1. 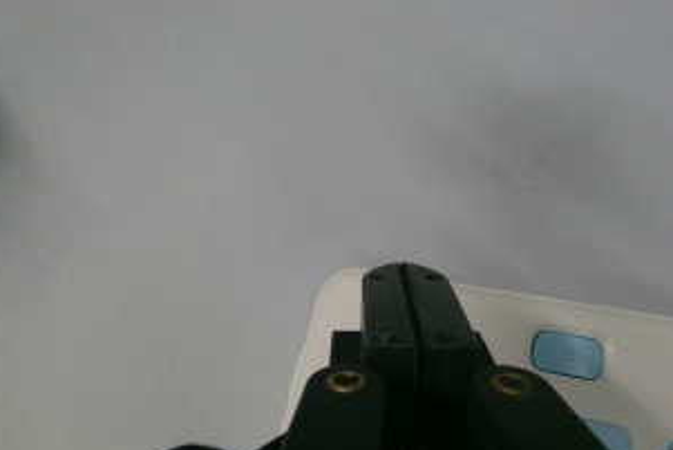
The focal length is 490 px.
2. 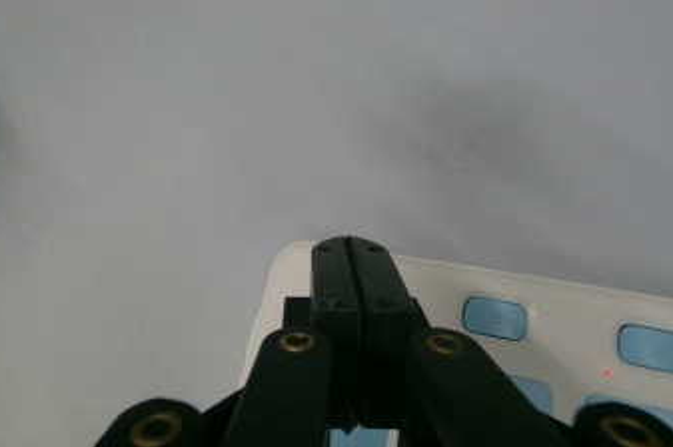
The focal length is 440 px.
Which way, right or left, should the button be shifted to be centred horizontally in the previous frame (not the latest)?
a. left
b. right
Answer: a. left
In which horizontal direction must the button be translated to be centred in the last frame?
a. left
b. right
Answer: a. left
